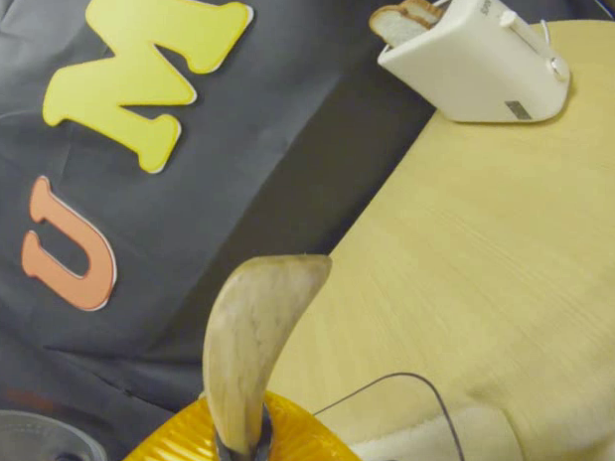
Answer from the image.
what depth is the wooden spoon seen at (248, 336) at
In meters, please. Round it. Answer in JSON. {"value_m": 0.09}
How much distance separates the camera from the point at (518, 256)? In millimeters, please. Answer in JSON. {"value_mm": 284}
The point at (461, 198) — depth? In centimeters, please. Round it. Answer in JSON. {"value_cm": 41}
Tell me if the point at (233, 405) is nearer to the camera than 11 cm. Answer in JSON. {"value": true}
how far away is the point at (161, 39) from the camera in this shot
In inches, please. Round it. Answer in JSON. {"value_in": 16}
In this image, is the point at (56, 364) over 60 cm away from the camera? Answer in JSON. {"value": true}
